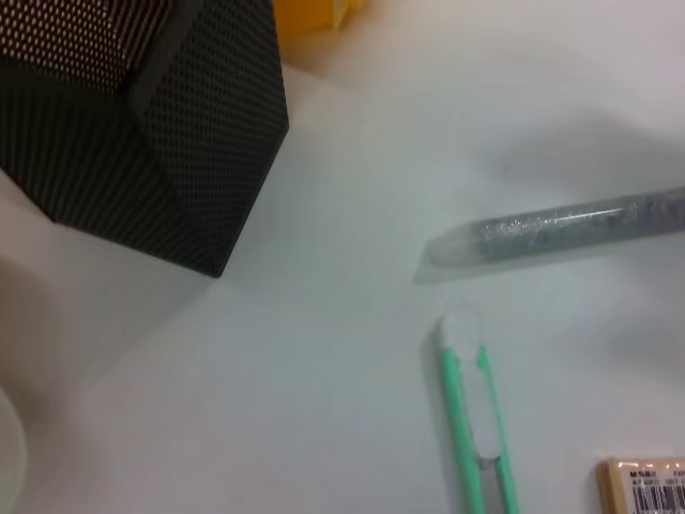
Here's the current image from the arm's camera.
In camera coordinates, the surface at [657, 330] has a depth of twenty-three centimetres.
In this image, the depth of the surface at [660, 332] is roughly twenty-three centimetres.
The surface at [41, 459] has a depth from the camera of twenty-two centimetres.
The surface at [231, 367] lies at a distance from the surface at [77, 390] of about five centimetres.
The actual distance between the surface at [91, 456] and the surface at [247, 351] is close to six centimetres.
